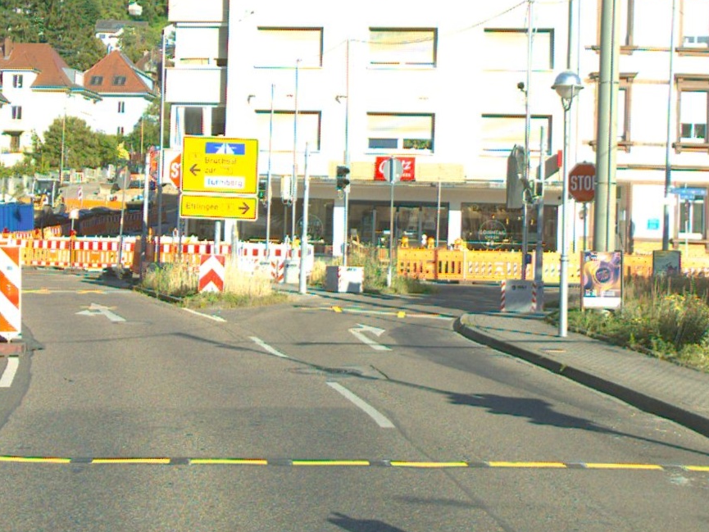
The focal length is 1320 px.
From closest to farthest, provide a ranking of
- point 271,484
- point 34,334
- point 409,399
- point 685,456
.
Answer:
point 271,484
point 685,456
point 409,399
point 34,334

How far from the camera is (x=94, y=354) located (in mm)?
16340

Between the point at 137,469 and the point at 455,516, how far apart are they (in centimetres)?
234

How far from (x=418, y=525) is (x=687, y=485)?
2334 mm

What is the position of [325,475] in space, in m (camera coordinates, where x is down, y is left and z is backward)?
(1.28, 0.18, -8.51)

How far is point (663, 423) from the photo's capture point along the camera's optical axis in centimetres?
1147

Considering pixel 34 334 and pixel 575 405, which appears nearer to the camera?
pixel 575 405

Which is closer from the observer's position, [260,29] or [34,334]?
[34,334]

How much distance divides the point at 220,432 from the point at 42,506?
2.82 m

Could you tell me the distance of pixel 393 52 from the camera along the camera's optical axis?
49105 millimetres

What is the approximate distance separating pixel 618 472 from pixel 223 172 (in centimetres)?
2091

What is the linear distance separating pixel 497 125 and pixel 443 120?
1.96m

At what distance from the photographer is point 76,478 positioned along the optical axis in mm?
8167

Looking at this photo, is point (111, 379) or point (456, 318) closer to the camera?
point (111, 379)

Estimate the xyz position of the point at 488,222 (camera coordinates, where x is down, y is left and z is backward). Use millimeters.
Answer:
(-1590, -5036, -50581)

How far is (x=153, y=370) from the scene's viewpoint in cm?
1444

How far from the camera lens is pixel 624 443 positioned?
33.3 feet

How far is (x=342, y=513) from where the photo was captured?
24.2 ft

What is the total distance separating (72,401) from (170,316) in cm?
1146

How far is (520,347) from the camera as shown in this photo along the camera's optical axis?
17923 mm

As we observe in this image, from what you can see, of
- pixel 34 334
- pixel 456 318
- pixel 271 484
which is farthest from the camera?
pixel 456 318

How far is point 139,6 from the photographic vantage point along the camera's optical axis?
4307 cm

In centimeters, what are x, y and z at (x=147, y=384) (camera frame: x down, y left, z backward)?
(112, 207, -1314)
